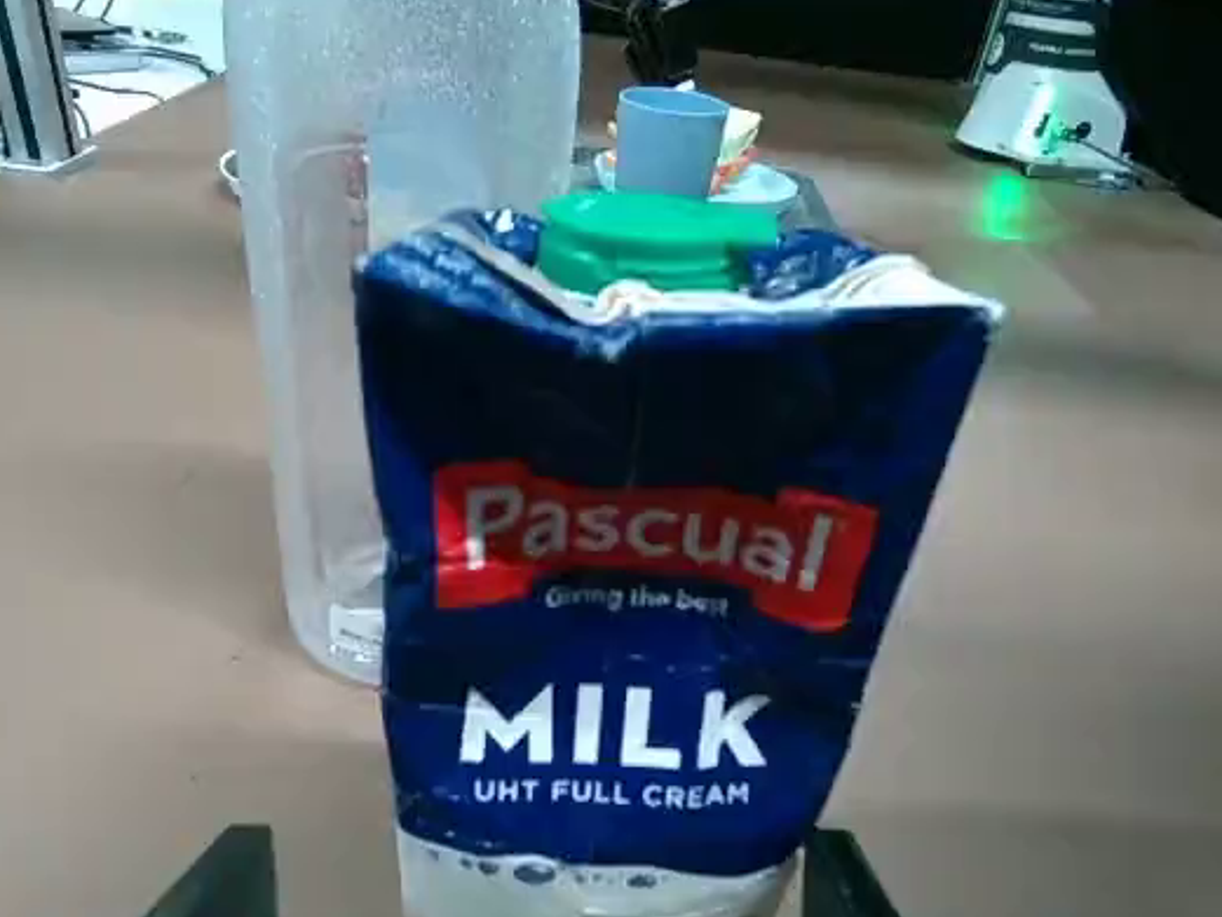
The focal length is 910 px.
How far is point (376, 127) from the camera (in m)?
0.211
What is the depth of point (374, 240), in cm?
22.5
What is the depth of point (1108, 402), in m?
0.578
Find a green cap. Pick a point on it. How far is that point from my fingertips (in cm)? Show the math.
Where the fingertips would meet: pixel (544, 840), depth ~ 15.6 cm
Green cap: pixel (601, 238), depth ~ 12.5 cm
Forward = object depth - fingertip depth = 12.5 - 15.6 = -3.1 cm
Right of the fingertips ~ 0.9 cm
Down from the fingertips ~ -9.3 cm
Straight-line distance = sqrt(forward**2 + right**2 + down**2) = sqrt((-3.1)**2 + 0.9**2 + (-9.3)**2) = 9.8 cm
